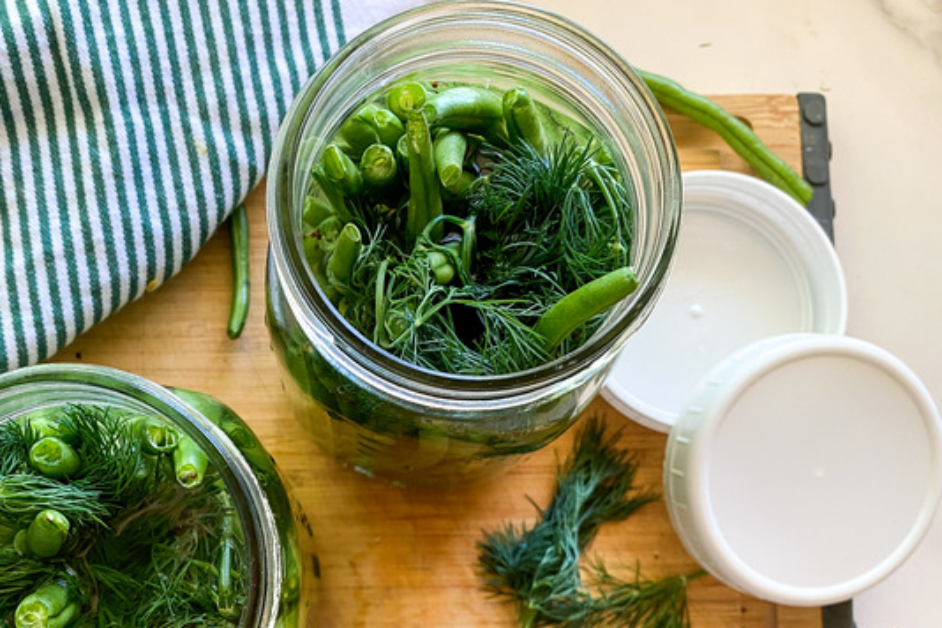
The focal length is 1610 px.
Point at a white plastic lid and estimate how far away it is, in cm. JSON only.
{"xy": [807, 468], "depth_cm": 51.1}
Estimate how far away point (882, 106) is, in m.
0.569
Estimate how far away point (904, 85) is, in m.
0.572
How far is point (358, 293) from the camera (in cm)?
40.5
